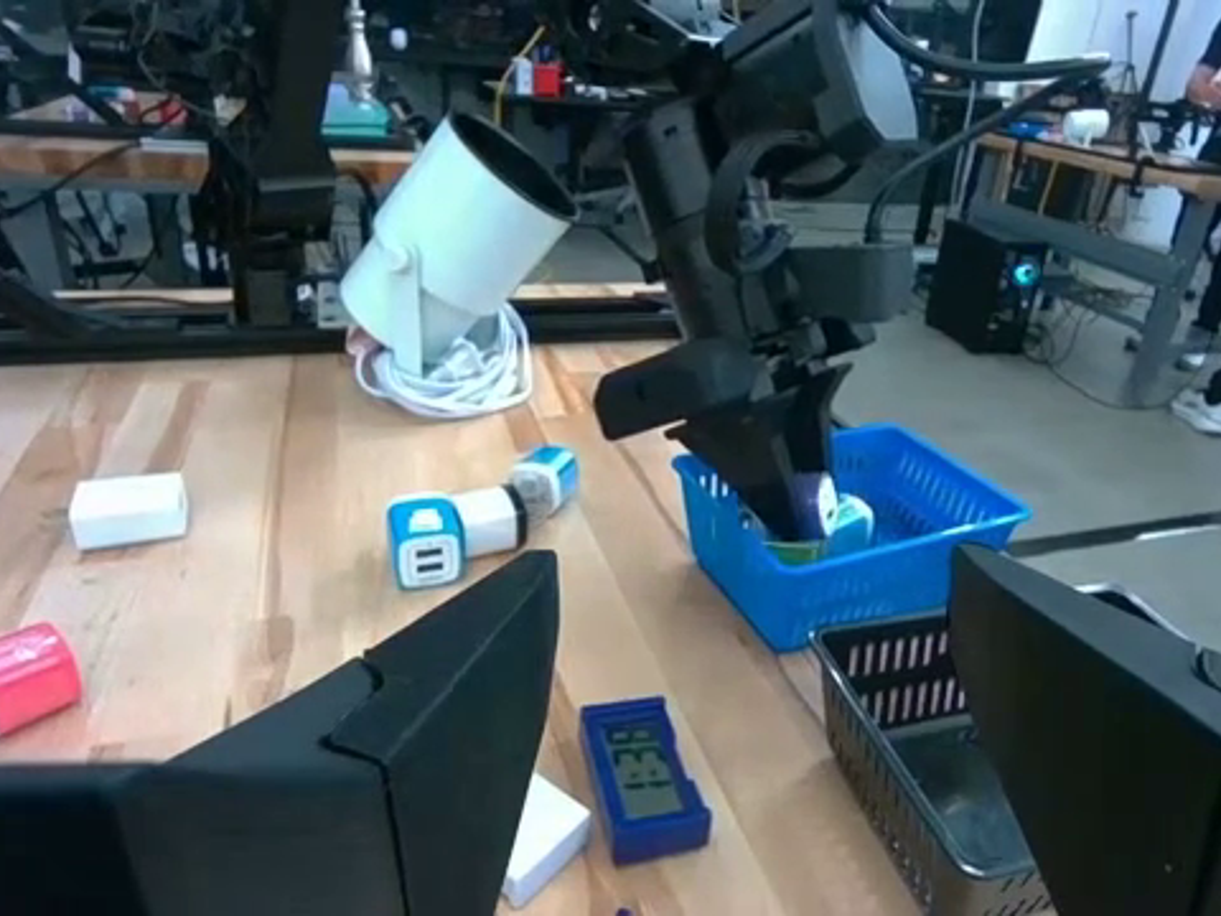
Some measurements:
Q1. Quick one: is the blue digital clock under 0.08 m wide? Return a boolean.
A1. true

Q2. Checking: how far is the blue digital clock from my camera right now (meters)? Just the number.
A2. 0.287

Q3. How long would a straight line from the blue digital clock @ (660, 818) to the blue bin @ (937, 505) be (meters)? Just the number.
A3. 0.250

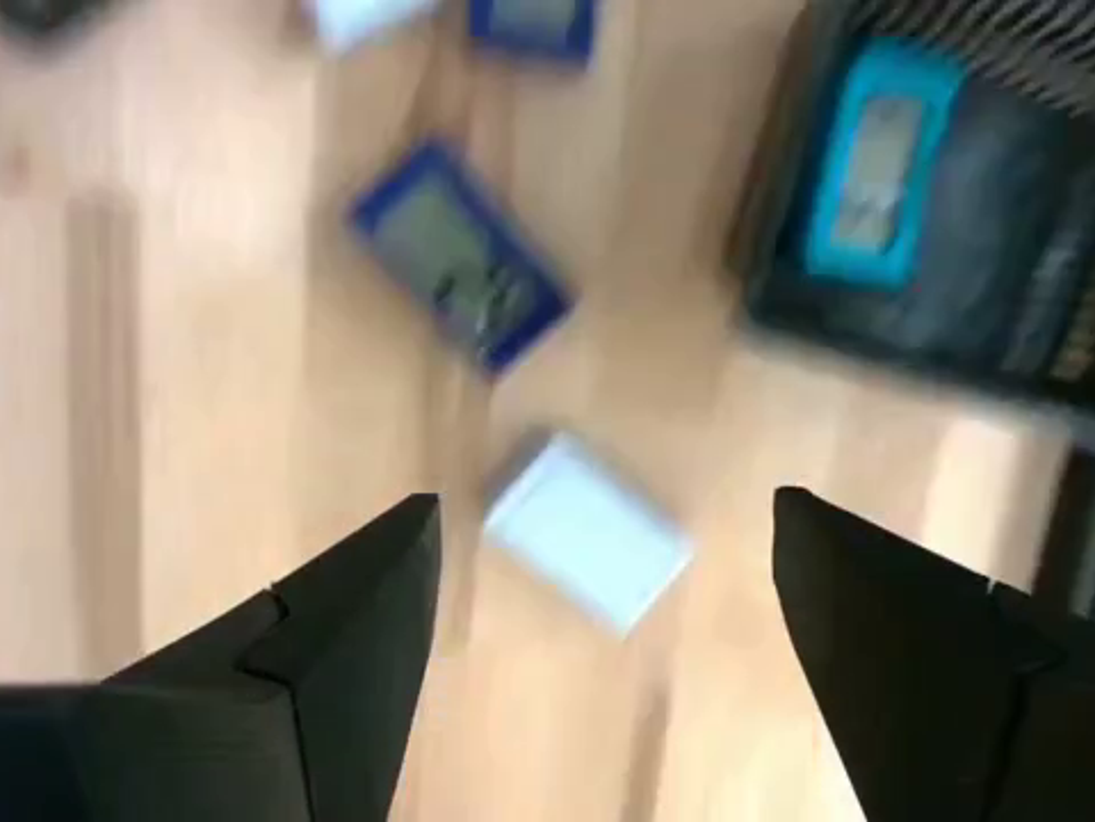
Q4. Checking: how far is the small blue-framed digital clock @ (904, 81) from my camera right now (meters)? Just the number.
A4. 0.217

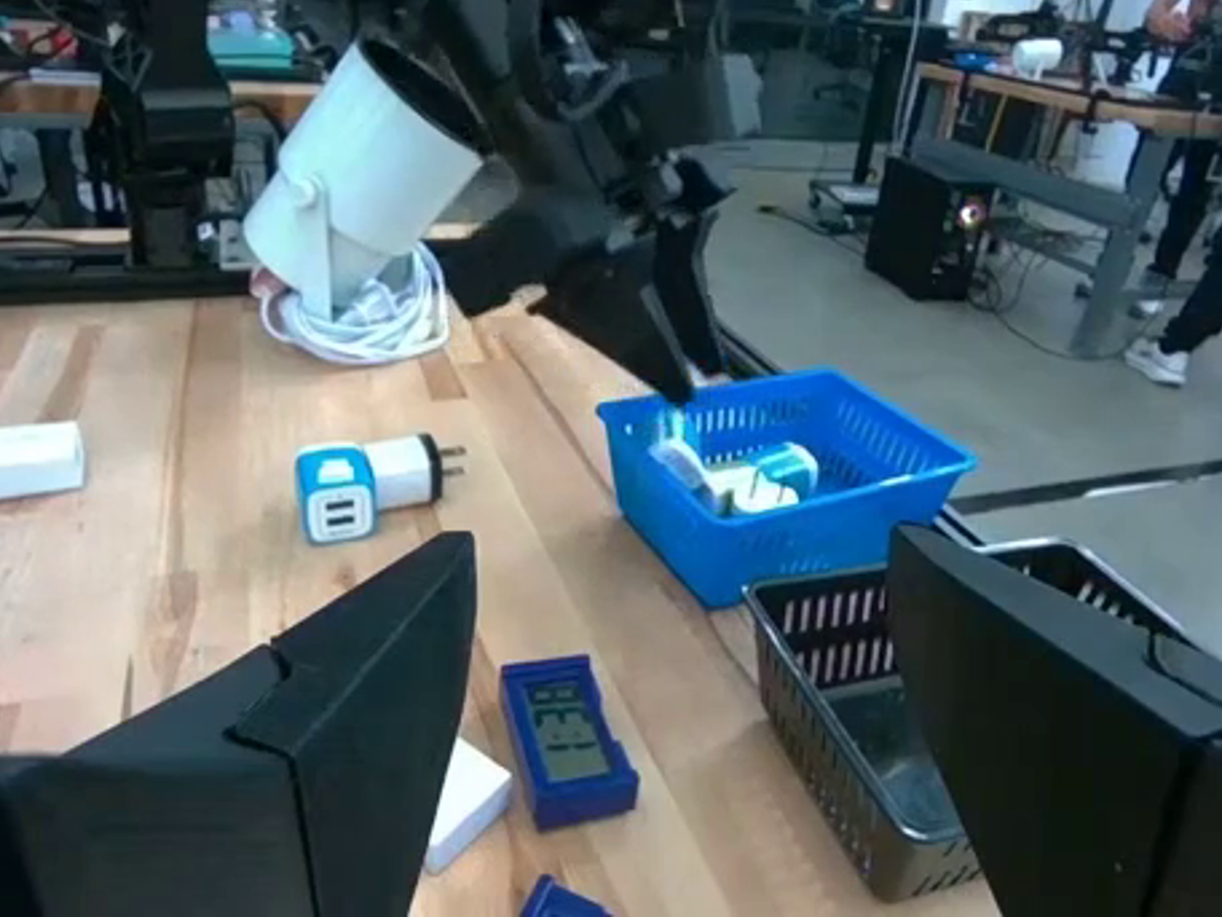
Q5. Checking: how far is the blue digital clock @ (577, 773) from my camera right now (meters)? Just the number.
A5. 0.294

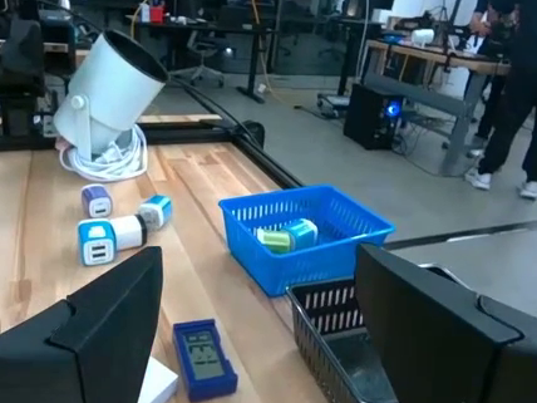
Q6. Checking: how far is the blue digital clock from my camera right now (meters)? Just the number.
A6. 0.298

